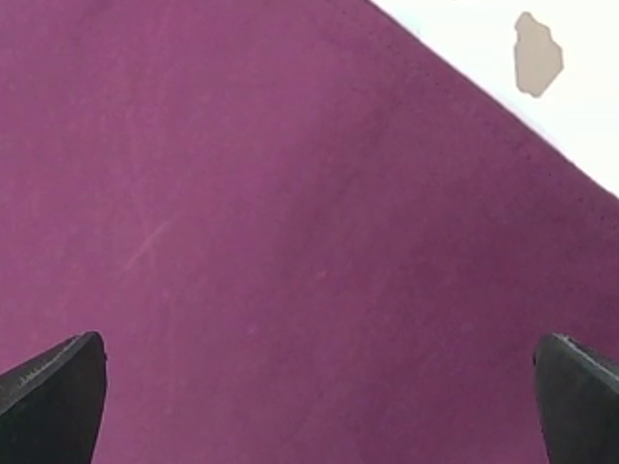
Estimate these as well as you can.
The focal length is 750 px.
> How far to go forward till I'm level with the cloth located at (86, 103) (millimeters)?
The approach depth from the fingertips to the cloth located at (86, 103) is about 112mm.
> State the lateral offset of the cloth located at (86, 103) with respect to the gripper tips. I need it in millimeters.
The arm's lateral step to align the jaws with the cloth located at (86, 103) is 76mm to the left.
